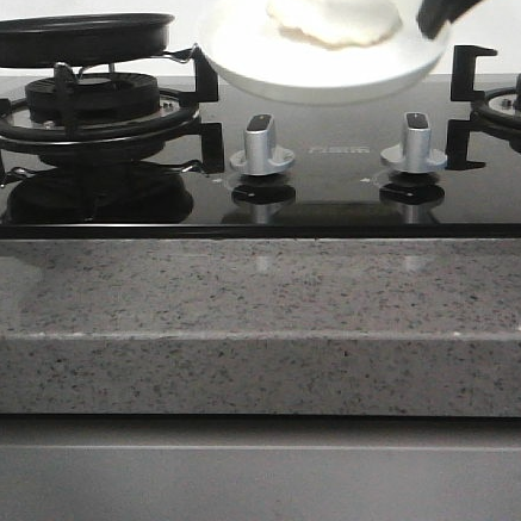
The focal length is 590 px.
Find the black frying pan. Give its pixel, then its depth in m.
(95, 39), 0.429 m
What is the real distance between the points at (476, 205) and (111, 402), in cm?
32.6
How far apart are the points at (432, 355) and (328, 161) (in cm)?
62.0
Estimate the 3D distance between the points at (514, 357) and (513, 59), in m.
0.635
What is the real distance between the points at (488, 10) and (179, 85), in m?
0.417
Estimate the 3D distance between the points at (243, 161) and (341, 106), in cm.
48.0
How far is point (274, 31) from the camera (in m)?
0.448
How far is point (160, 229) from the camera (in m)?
0.312
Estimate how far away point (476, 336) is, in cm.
23.0
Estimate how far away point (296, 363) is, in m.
0.236
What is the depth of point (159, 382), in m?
0.240
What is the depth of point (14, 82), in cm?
79.3
